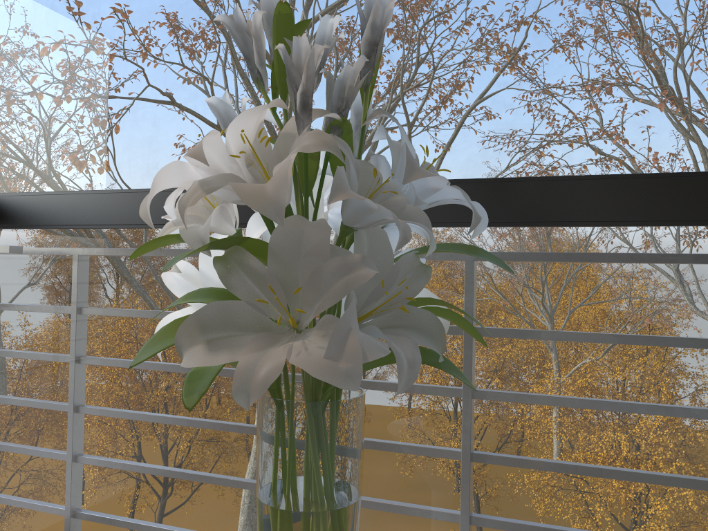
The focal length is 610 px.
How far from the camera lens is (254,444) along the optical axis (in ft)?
46.8

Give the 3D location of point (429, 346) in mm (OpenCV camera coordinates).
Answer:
(87, 100, 705)

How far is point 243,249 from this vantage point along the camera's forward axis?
2.17 ft

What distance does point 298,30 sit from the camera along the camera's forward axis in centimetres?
76

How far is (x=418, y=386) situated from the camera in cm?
487

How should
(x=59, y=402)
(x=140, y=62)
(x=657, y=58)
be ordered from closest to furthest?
1. (x=140, y=62)
2. (x=59, y=402)
3. (x=657, y=58)

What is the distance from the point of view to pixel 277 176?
61cm

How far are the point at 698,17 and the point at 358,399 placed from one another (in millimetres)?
12714

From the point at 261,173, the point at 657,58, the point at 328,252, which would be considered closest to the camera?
the point at 328,252

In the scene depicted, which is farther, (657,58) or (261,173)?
(657,58)

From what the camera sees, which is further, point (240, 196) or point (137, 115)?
point (137, 115)

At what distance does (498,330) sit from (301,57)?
4.28m

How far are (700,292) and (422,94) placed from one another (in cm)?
1295

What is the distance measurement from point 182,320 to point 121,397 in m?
35.5

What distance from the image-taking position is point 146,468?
5467mm

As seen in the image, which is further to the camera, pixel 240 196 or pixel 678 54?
pixel 678 54

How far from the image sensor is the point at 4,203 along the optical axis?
159 cm

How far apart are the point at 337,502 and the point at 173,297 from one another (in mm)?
13597

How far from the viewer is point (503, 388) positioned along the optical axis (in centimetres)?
4783

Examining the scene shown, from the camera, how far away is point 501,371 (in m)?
51.4

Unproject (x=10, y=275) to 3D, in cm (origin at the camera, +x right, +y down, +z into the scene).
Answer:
(-218, 10, 388)

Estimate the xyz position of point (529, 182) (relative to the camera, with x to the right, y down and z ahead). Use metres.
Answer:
(0.33, -0.14, 1.15)

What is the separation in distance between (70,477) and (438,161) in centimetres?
965
